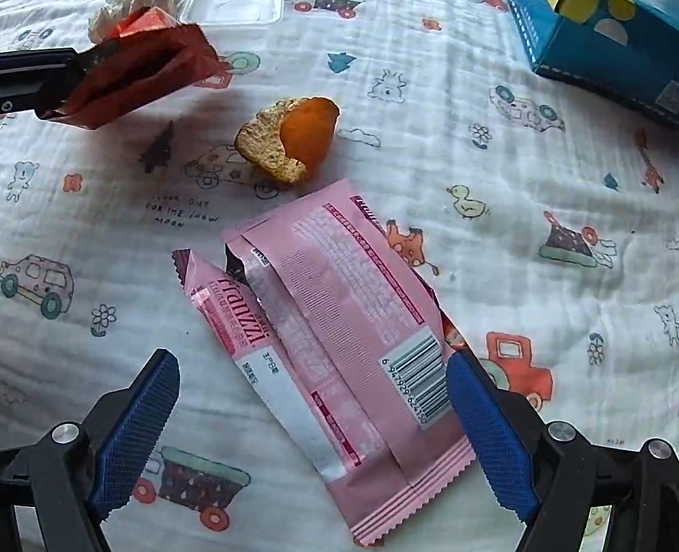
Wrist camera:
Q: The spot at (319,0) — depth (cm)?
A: About 21.7 cm
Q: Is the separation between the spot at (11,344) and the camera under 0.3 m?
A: Yes
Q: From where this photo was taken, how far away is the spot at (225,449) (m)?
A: About 0.132 m
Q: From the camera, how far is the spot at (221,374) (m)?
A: About 0.141 m
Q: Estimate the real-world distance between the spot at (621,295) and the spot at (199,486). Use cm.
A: About 21.6 cm
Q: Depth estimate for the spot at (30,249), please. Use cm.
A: About 15.0 cm
